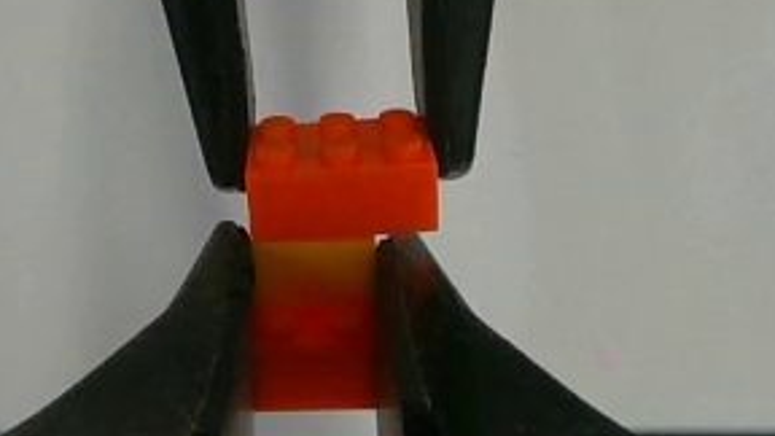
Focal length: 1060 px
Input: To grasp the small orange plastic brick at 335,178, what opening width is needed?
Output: My estimate is 0.024 metres.
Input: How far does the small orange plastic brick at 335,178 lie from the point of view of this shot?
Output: Approximately 0.134 metres.
